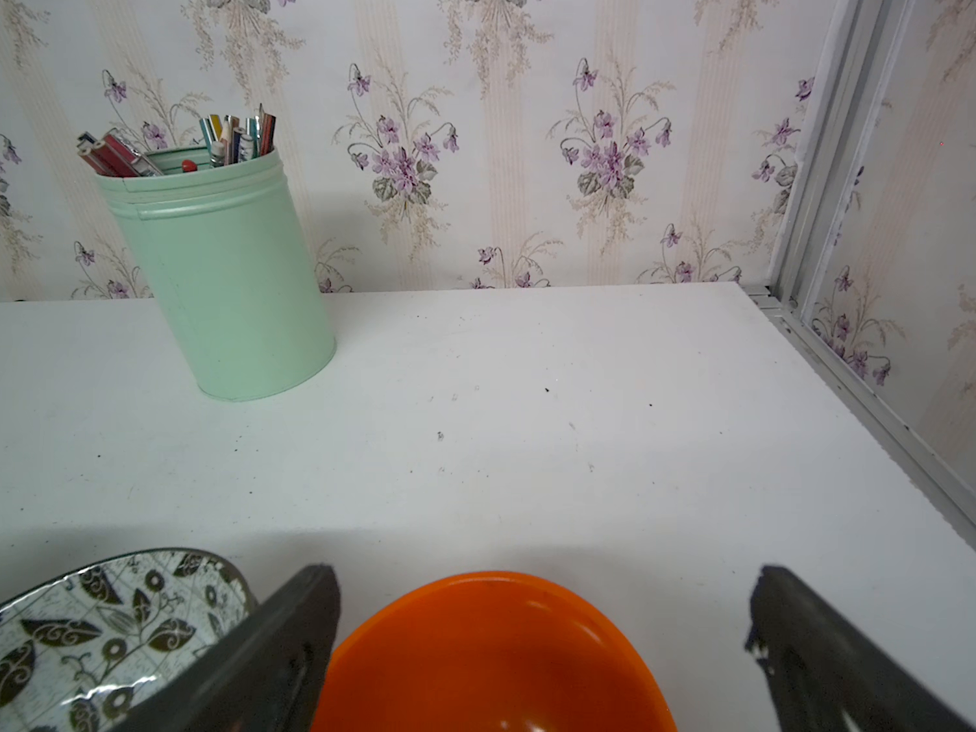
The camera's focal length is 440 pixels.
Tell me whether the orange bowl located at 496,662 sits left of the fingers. Yes.
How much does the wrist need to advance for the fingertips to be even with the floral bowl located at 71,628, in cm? 3.3
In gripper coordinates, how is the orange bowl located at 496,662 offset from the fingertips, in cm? left by 1.5, then down by 7.9, then forward by 3.0
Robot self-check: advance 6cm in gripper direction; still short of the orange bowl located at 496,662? No.
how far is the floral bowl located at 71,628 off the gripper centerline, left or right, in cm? left by 16.7
